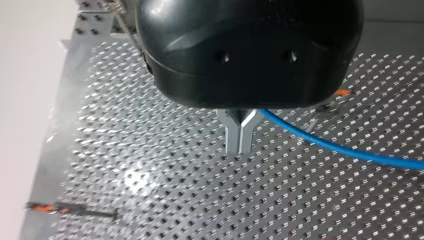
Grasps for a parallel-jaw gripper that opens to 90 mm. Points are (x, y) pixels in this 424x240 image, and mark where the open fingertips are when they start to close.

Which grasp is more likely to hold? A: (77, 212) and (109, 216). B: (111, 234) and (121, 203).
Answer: A

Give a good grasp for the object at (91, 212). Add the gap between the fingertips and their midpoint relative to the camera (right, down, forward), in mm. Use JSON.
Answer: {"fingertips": [[91, 224], [98, 203]], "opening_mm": 31, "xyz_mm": [-174, 122, 442]}

